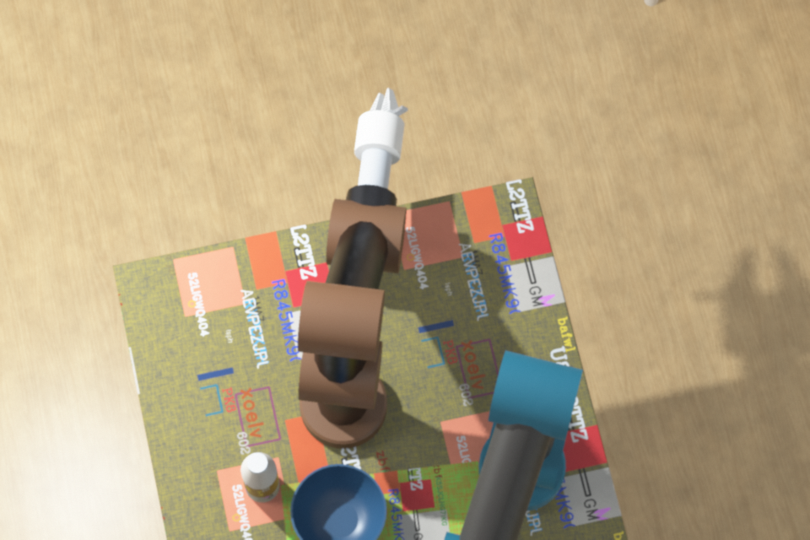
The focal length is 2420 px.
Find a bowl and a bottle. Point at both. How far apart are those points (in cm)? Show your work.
Bowl: pixel (338, 504), depth ≈ 373.6 cm
Bottle: pixel (260, 477), depth ≈ 363.4 cm
Gap across the image ≈ 12.6 cm
Depth gap = 373.6 − 363.4 = 10.2 cm
Distance = √(gap across the image² + depth gap²) = √(12.6² + 10.2²) = 16.2 cm
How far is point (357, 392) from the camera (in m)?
3.561
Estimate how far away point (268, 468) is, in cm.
363.8
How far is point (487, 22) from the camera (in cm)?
484.2
